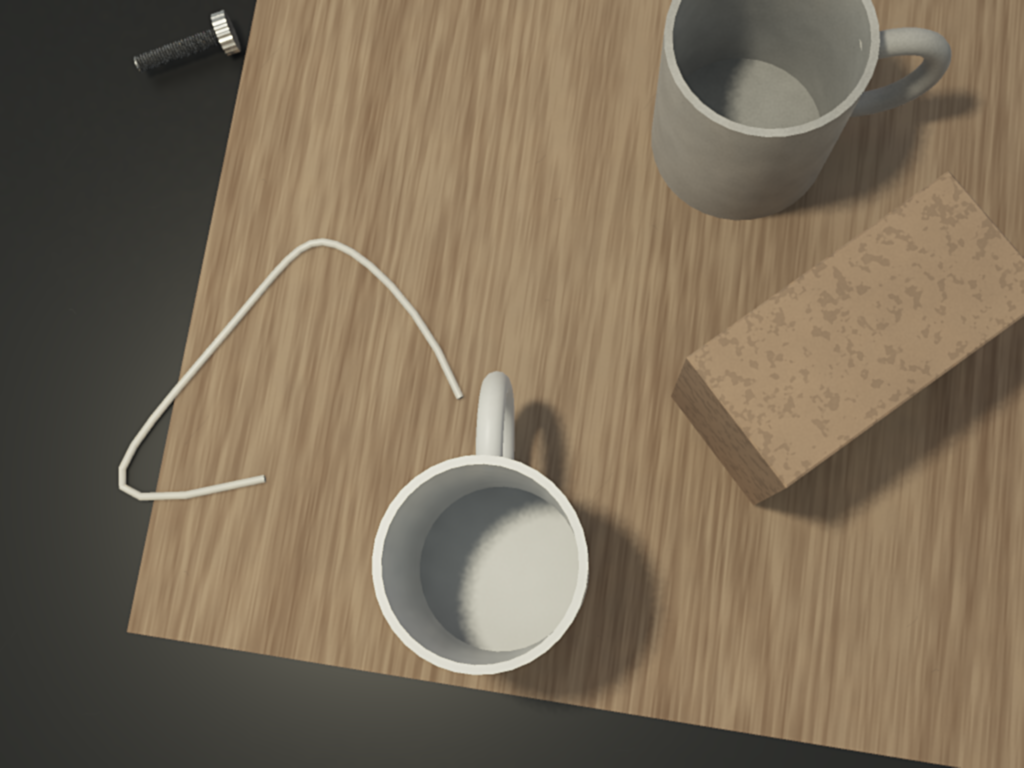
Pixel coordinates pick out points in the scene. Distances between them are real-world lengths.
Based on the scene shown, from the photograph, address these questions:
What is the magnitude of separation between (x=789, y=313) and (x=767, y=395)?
1.21 inches

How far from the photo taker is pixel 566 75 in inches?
19.61

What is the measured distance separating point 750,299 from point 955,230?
0.101 m

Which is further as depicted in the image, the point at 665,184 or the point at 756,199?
the point at 665,184

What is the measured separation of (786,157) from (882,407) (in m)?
0.101

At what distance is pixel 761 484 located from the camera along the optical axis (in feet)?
1.354

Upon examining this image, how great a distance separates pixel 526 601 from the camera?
1.484 ft

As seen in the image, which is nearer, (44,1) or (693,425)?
(693,425)

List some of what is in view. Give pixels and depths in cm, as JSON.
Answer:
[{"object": "bolt", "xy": [193, 44], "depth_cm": 50.2}]

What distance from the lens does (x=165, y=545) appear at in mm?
472

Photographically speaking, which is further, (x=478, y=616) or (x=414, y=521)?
(x=478, y=616)

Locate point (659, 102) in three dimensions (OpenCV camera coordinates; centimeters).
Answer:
(5.9, -11.2, 43.9)

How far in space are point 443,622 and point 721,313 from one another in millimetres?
176

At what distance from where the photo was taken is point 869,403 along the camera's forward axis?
0.381m

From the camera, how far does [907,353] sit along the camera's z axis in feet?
1.257

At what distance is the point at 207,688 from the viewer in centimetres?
46.0

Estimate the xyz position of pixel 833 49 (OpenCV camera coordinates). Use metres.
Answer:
(0.129, -0.134, 0.440)

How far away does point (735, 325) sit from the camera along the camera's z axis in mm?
389
